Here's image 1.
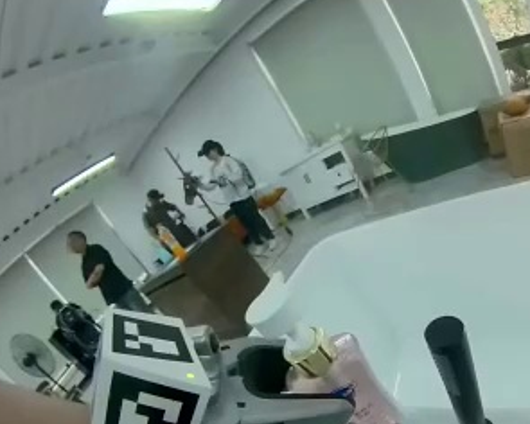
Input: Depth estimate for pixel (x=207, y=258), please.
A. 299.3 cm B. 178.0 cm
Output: B.
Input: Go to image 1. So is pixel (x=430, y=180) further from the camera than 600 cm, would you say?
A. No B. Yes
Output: A.
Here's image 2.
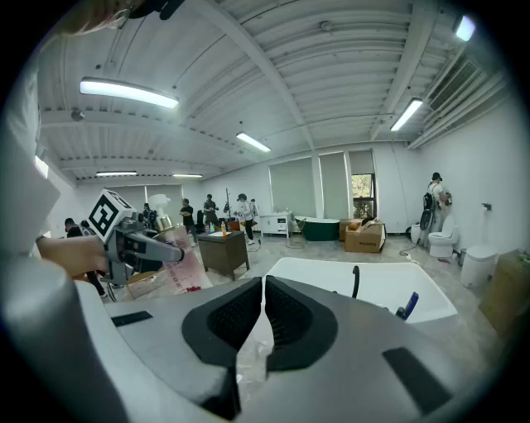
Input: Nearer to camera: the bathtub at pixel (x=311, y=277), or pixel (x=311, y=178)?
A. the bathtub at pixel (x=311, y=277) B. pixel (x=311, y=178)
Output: A.
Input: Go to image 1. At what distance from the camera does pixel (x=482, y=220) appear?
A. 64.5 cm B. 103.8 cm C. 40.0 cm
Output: A.
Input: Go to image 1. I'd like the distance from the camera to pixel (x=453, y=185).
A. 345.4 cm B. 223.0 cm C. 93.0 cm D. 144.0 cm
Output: B.
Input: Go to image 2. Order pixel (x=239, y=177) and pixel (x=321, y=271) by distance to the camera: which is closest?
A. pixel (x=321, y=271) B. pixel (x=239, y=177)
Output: A.
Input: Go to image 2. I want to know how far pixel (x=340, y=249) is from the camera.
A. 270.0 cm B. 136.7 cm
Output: A.
